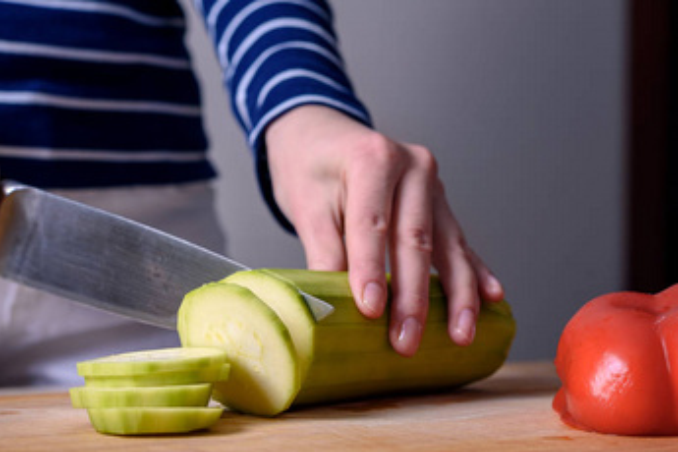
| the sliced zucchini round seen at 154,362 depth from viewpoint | 68.1cm |
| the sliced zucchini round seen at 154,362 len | 6.7cm |
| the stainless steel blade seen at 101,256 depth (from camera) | 76.9cm |
